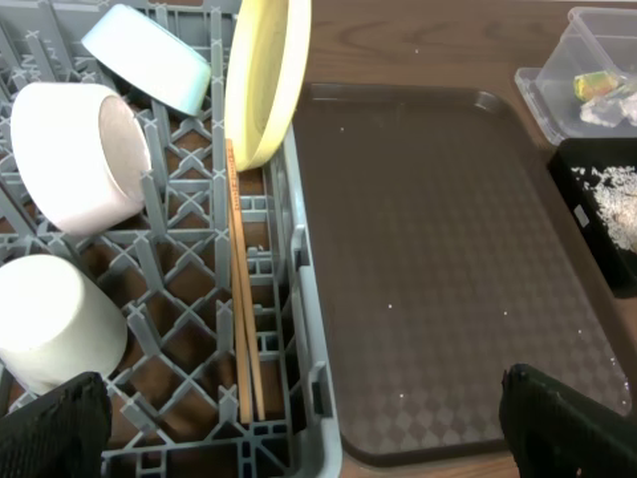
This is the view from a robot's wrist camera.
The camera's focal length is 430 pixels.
Right now, the yellow plate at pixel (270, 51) is 38 centimeters from the gripper tips.
To be level with the small white cup at pixel (51, 324), the gripper must still advance 12 centimeters.
Compared with the fingertips, the small white cup at pixel (51, 324) sits off to the side by 14 centimeters left.
The distance from the fingertips to the black tray at pixel (463, 292) is 35 centimeters.
